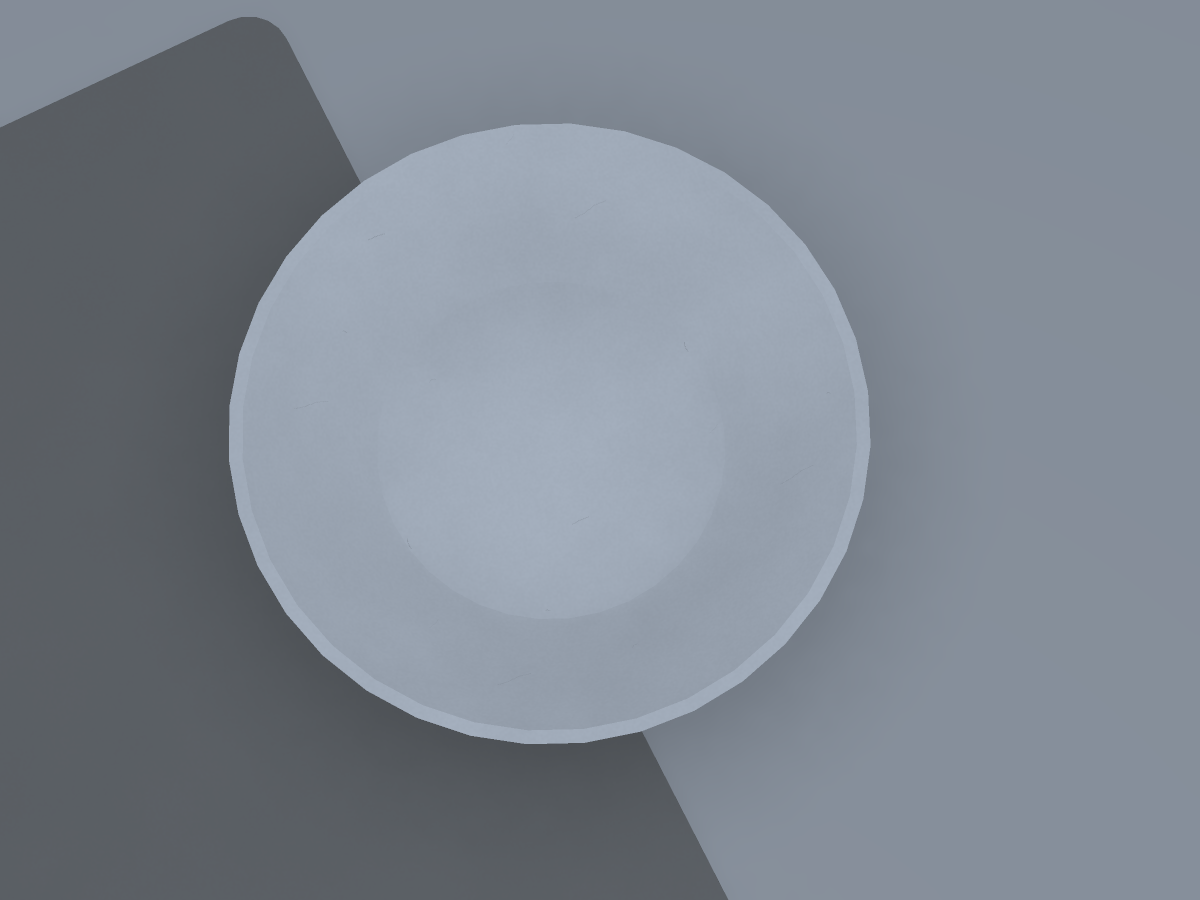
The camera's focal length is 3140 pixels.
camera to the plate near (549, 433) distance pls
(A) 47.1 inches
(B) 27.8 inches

B

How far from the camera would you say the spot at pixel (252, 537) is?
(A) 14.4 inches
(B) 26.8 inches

B

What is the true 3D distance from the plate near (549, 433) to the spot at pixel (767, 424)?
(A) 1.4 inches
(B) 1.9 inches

B

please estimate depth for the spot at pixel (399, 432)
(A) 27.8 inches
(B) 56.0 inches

A

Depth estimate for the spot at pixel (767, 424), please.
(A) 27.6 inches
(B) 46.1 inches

A

